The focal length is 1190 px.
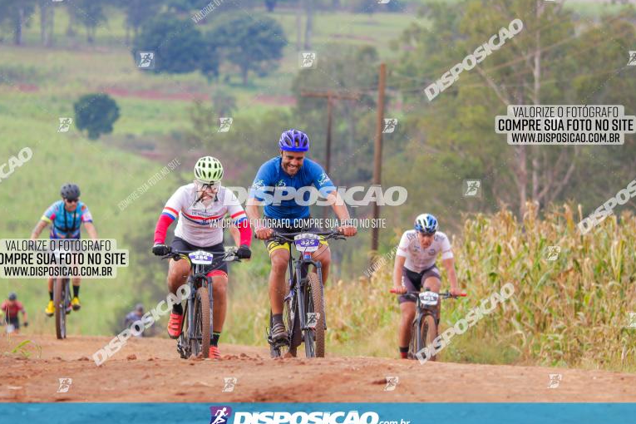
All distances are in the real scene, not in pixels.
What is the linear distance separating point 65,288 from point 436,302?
21.0ft

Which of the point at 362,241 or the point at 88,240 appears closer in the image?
the point at 88,240

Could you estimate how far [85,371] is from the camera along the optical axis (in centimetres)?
984

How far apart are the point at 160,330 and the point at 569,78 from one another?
853 inches

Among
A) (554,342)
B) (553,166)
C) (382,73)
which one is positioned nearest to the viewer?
(554,342)

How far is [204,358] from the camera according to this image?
10.9 m

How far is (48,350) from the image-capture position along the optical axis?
16.0 meters

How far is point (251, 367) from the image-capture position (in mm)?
9864

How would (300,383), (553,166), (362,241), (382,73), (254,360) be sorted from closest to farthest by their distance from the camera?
(300,383) → (254,360) → (382,73) → (553,166) → (362,241)

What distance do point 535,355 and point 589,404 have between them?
8459 mm

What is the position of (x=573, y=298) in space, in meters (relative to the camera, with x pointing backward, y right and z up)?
(-16.85, 3.59, -1.21)

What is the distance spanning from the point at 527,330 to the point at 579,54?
128 ft

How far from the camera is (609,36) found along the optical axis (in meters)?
53.7

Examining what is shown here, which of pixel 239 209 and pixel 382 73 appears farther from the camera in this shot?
pixel 382 73

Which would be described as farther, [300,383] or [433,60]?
[433,60]

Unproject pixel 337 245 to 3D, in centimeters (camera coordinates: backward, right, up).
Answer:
(-6426, 107, -181)

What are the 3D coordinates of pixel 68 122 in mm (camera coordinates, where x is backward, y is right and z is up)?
(-23503, -4916, 1762)

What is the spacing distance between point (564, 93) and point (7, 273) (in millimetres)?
39994

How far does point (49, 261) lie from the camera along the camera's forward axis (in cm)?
1675

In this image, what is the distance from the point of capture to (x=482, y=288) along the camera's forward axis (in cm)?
1782

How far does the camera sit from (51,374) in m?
9.65

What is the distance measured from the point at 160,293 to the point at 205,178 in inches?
2050

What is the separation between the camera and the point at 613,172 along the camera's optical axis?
49.8 meters
